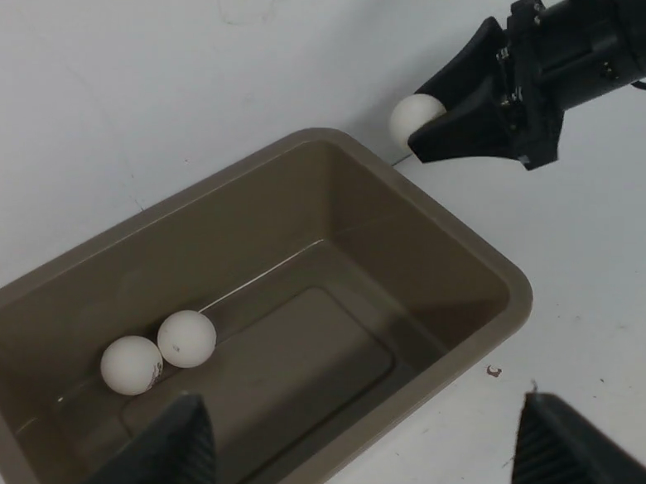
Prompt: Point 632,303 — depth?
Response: 0.552 meters

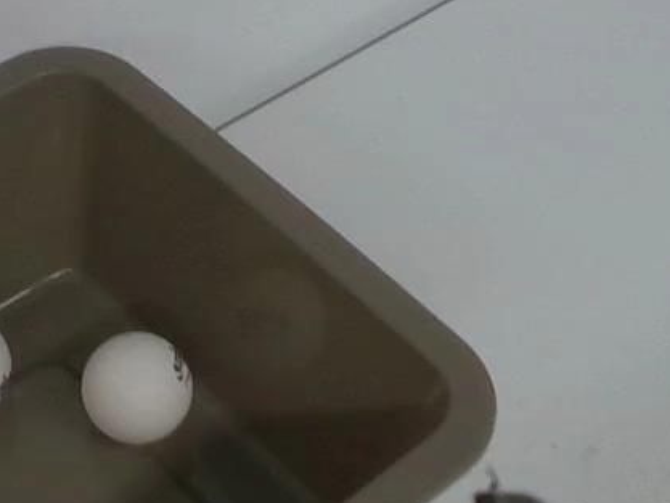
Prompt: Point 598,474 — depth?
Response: 0.547 meters

